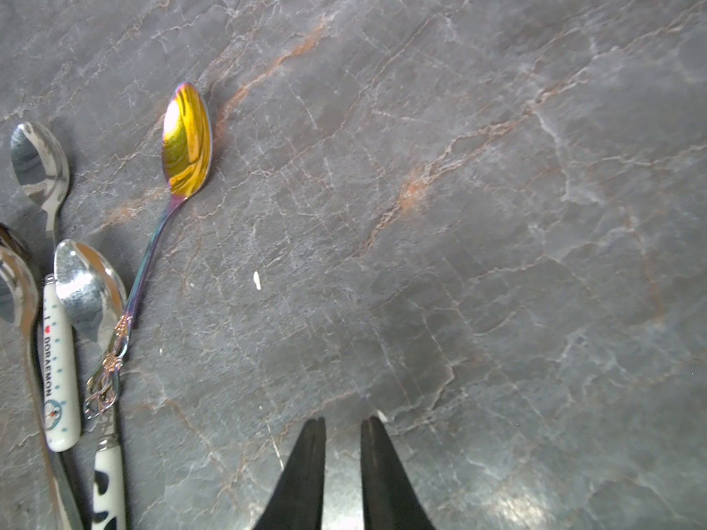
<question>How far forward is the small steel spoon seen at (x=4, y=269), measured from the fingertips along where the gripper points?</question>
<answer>82mm</answer>
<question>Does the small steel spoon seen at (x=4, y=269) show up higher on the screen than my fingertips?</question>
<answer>yes</answer>
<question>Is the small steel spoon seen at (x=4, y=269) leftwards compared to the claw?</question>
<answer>yes</answer>
